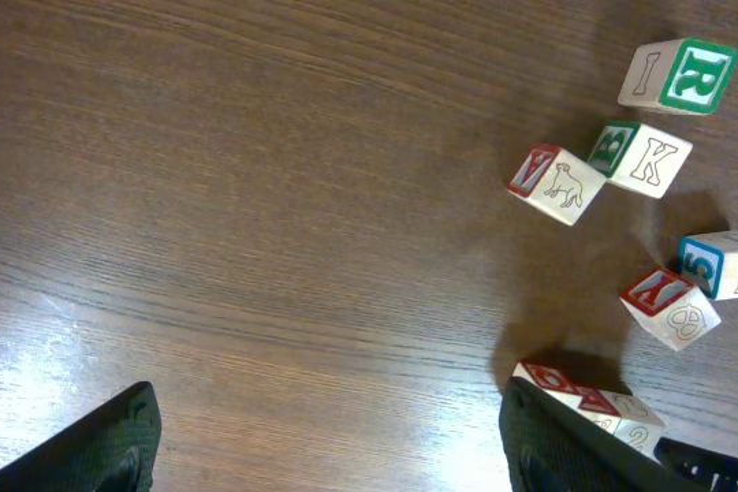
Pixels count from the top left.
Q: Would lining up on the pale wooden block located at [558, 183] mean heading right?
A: yes
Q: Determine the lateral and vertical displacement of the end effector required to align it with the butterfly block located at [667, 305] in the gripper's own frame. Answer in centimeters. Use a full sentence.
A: The gripper should go 18.7 cm to the right and 6.5 cm down.
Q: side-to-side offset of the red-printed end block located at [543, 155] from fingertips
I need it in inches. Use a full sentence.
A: The horizontal offset in the image from the tool tip to the red-printed end block located at [543, 155] is 4.3 in to the right.
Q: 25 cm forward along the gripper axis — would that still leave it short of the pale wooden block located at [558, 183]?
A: no
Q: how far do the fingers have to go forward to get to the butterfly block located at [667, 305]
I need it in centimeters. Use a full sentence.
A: Along the tool axis, the butterfly block located at [667, 305] sits beyond the tool tip by 13.6 cm.
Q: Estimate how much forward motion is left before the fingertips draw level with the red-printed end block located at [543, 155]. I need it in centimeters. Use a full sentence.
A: Along the gripper's pointing direction, the red-printed end block located at [543, 155] lies ahead of the fingertips by 15.8 cm.
